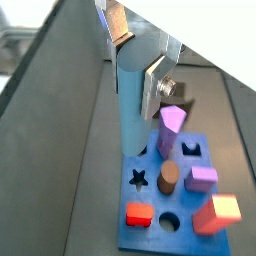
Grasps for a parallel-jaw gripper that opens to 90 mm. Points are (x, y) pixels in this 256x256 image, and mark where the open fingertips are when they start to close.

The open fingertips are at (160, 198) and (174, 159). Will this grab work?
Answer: No

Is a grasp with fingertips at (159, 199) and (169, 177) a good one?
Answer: No

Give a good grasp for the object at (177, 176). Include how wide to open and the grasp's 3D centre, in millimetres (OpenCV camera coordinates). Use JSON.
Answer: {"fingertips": [[155, 170], [179, 188]], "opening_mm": 62, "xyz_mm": [98, 87, 361]}

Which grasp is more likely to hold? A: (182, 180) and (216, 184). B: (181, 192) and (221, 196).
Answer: A

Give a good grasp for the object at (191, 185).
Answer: [[180, 180], [218, 183]]

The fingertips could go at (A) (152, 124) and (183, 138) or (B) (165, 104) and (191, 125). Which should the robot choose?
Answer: A

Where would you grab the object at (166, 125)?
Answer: [[153, 120], [184, 134]]

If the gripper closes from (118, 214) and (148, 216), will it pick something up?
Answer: No

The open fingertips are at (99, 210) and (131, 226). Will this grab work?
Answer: No

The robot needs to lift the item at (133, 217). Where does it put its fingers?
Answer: [[138, 202], [138, 230]]

